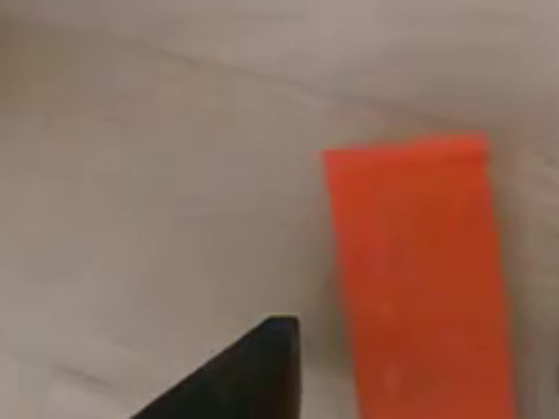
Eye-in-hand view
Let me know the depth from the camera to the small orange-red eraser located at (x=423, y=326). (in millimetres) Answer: 103 millimetres
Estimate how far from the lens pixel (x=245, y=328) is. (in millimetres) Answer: 111 millimetres
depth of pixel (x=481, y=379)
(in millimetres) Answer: 102 millimetres
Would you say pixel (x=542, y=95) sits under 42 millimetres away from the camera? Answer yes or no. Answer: no
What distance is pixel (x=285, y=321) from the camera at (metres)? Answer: 0.099 metres
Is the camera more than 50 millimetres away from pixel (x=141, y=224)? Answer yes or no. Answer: yes
